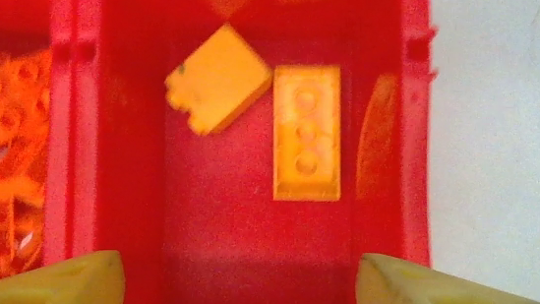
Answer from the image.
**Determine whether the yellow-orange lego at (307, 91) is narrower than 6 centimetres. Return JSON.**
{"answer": true}

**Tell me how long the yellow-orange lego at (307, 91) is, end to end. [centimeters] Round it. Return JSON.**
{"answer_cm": 6}

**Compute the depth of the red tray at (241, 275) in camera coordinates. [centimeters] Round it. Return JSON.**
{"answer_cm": 20}

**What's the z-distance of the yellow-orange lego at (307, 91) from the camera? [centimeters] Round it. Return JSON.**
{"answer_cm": 18}

